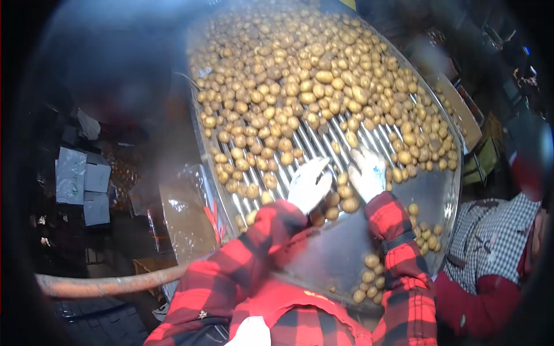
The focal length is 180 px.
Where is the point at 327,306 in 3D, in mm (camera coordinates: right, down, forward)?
(67, 205, 201)

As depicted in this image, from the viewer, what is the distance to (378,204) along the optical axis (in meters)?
0.356

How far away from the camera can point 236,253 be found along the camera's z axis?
0.311m

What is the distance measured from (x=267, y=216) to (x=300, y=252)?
27.5cm

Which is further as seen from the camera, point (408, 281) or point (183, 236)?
point (183, 236)

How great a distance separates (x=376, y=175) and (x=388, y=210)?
10.0 centimetres

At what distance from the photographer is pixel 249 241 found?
33.0 centimetres

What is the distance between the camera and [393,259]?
272 mm

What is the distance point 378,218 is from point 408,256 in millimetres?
116

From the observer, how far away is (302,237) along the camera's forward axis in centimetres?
54.3

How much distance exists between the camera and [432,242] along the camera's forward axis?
0.419m

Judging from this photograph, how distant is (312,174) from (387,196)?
186 millimetres

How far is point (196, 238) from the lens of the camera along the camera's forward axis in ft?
2.194

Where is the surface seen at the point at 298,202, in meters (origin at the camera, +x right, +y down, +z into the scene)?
(0.035, 0.074, 0.396)

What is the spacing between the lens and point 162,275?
21.7cm

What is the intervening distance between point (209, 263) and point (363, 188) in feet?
1.241

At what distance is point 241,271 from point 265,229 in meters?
0.097

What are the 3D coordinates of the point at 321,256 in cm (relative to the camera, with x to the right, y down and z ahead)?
(12.6, 28.4, 52.4)

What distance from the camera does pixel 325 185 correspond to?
0.396 m
